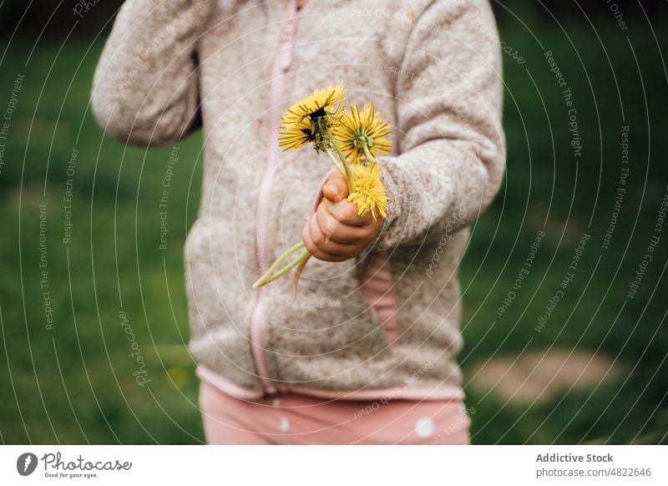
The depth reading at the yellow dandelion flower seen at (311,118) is 793 millimetres.
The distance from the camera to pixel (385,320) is 976 millimetres.
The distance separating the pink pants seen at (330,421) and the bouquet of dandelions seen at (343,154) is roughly 267 millimetres.
